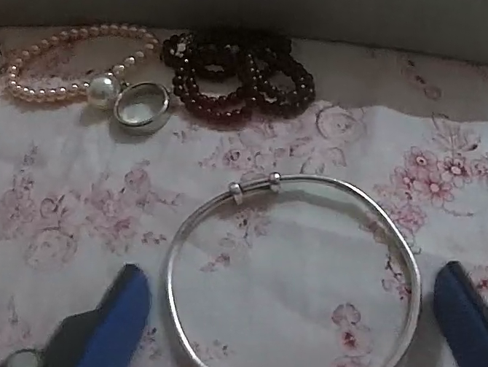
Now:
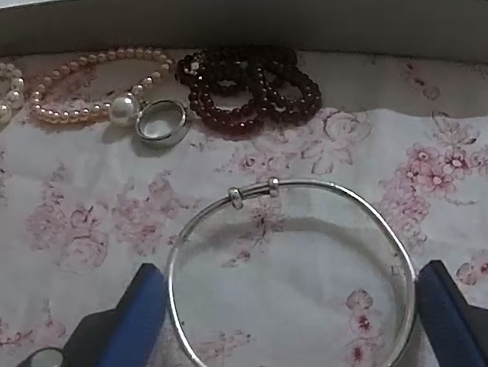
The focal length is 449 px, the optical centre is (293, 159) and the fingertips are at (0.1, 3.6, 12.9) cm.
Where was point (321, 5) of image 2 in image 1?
out of view
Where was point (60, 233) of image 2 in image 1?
[29, 223]
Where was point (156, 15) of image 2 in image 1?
out of view
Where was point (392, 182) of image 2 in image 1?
[387, 187]
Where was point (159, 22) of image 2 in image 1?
out of view
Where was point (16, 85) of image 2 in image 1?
out of view
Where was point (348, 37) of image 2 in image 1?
[347, 27]
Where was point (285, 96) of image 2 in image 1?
[276, 86]
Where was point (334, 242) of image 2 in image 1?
[321, 251]
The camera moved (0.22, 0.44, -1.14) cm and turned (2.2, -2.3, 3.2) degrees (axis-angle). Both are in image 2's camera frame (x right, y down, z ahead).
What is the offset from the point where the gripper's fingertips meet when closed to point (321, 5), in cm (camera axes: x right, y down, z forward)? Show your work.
Same point in image 1: out of view, so can't triangulate
Estimated depth: about 16.9 cm
Right of the camera: about 1.1 cm
Down from the camera: about -6.1 cm
Offset = (right, down, depth) - fingertips = (1.1, -6.1, 16.9) - (0.1, 3.6, 12.9) = (1.0, -9.7, 4.0) cm
Would closing now pinch that exact spot? no
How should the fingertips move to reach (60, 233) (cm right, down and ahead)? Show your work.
Same point in image 1: (29, 223)
Lens distortion: large, but it has little effect on this depth
With the camera's turn undone = (29, 223) rotated by (-2.2, 2.3, -3.2) degrees = (55, 253)
Disparity in y = 253 - 233 = 20 px
Pixels from centre = 253 - 159 = 94 px
Depth = (focal length * move down - pixels from centre * move ahead) / disparity = (449 * 0.44 - 94 * (-1.14)) / 20 = (197.56 - (-107.16)) / 20 = 304.72 / 20 = 15.2 cm
Right of the camera: about -8.8 cm
Down from the camera: about 2.8 cm
Offset = (right, down, depth) - fingertips = (-8.8, 2.8, 15.2) - (0.1, 3.6, 12.9) = (-8.9, -0.8, 2.3) cm
Would closing now pinch that exact spot? no
